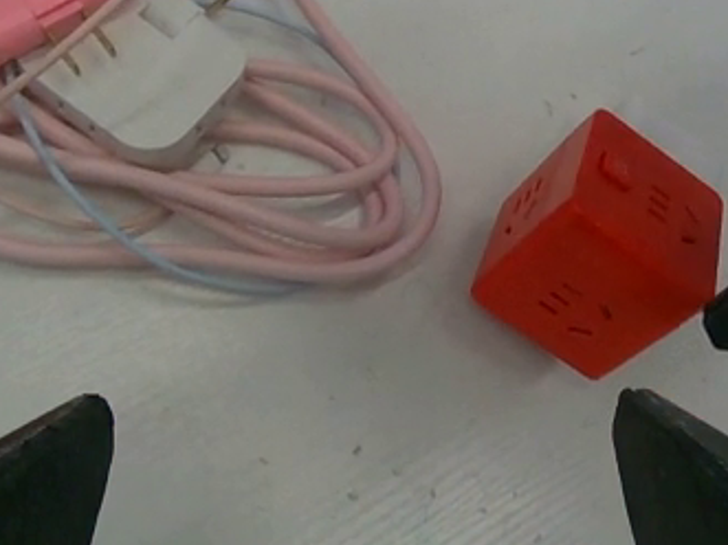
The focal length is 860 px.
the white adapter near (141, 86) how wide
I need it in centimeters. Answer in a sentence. The physical width of the white adapter near (141, 86) comes out to 4.5 cm.
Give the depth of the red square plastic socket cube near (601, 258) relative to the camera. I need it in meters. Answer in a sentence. The red square plastic socket cube near (601, 258) appears at a camera distance of 0.271 m.
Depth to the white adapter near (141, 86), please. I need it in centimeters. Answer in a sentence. The white adapter near (141, 86) appears at a camera distance of 27.5 cm.
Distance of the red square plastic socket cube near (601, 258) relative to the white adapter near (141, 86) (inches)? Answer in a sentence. The white adapter near (141, 86) and the red square plastic socket cube near (601, 258) sit about 6.2 in from each other.
